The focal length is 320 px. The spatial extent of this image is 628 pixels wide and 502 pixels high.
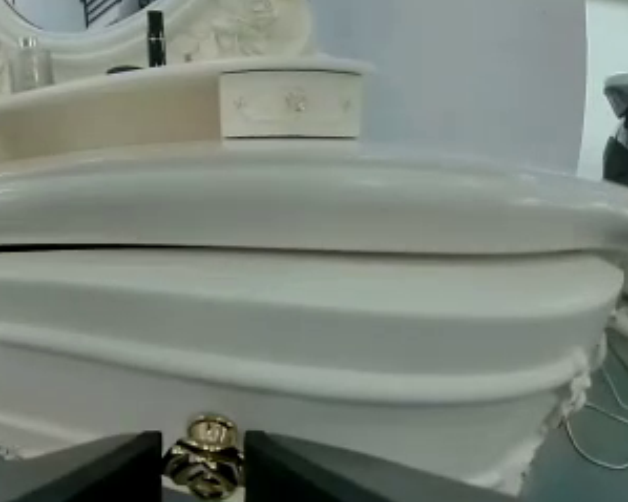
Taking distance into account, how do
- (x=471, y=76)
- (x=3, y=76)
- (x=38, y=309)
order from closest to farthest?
(x=38, y=309) < (x=3, y=76) < (x=471, y=76)

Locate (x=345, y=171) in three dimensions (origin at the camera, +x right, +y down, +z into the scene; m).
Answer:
(0.010, -0.025, 0.103)

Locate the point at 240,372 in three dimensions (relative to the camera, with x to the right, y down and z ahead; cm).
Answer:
(-2.3, 4.1, 10.0)

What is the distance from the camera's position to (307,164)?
10.2 cm

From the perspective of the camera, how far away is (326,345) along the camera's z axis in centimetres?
10.5

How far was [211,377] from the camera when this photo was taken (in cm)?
9.9

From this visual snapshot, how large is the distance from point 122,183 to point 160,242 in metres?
0.026

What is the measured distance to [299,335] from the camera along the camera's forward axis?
103mm

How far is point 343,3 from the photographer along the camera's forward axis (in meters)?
0.501

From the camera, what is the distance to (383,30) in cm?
53.1

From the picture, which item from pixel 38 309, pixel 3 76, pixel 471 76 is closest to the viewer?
pixel 38 309

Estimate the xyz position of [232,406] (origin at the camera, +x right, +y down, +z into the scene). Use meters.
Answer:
(-0.027, 0.055, 0.103)

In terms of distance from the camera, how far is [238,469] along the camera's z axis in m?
0.090

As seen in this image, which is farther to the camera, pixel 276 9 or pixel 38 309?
pixel 276 9

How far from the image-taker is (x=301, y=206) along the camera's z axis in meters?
0.102

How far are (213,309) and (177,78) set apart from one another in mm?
347

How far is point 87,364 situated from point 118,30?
1.660 ft

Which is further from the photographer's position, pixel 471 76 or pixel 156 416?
pixel 471 76

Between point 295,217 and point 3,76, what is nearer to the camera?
point 295,217

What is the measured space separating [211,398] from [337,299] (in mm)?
56

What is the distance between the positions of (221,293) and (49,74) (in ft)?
1.629

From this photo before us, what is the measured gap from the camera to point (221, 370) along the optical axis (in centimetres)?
9.9

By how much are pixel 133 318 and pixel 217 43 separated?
0.470 metres
